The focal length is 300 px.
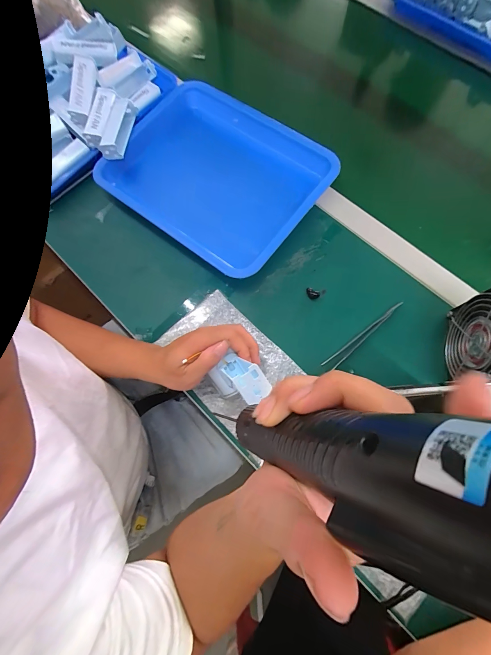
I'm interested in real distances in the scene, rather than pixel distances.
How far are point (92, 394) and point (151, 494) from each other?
23.5 centimetres

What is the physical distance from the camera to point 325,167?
0.478m

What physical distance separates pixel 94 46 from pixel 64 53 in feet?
0.176

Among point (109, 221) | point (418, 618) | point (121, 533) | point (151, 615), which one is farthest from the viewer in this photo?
point (109, 221)

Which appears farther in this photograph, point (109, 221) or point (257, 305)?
point (109, 221)

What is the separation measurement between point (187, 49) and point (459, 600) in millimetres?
1487

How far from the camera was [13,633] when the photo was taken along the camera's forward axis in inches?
6.38

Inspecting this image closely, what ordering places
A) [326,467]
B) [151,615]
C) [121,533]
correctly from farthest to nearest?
[121,533], [151,615], [326,467]

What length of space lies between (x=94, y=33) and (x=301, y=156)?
43.9cm

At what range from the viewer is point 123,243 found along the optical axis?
532 mm

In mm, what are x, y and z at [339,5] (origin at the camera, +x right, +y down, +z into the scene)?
(218, -745, 689)

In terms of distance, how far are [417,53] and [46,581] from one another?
1052 mm

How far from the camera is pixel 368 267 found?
1.463ft

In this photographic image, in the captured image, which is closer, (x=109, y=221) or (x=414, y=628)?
(x=414, y=628)

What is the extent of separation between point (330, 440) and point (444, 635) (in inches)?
14.45

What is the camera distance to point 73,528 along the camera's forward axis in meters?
0.234

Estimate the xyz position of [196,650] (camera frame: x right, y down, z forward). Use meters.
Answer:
(-0.043, 0.287, 0.264)

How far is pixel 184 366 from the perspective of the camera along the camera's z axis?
0.340 meters

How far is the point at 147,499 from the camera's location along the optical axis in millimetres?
483

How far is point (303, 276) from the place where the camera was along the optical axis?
0.453 meters

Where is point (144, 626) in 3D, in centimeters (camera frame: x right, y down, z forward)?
(-7.7, 22.8, 22.6)

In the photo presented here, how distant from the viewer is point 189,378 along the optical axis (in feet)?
1.119
